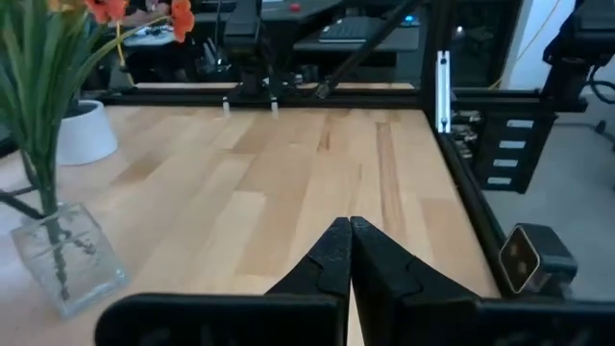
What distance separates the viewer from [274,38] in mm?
932

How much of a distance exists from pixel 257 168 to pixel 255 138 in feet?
0.339

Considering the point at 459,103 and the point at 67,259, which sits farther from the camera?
the point at 459,103

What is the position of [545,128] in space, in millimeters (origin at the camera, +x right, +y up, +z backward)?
(450, 92, -590)

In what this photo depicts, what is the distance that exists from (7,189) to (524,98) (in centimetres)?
87.5

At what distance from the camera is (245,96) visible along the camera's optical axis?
67.0 cm

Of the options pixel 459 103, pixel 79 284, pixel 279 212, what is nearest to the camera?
pixel 79 284

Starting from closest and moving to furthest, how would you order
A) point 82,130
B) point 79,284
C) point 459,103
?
1. point 79,284
2. point 82,130
3. point 459,103

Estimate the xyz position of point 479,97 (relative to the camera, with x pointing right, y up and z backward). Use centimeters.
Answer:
(33.8, 15.8, -61.6)

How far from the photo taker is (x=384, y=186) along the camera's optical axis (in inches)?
16.02

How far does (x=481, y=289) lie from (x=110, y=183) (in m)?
0.477

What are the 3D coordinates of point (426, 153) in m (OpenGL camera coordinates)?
(0.178, 0.036, -0.478)

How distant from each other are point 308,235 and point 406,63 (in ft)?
2.323

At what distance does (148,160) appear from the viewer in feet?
1.616

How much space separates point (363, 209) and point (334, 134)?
21.0cm

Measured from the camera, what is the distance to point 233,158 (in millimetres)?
488

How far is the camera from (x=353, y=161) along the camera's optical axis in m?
0.463

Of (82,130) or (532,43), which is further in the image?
(532,43)

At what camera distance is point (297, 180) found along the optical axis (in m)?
0.428

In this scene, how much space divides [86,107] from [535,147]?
820mm

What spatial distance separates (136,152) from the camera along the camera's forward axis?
517mm

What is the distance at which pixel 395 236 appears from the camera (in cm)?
32.9
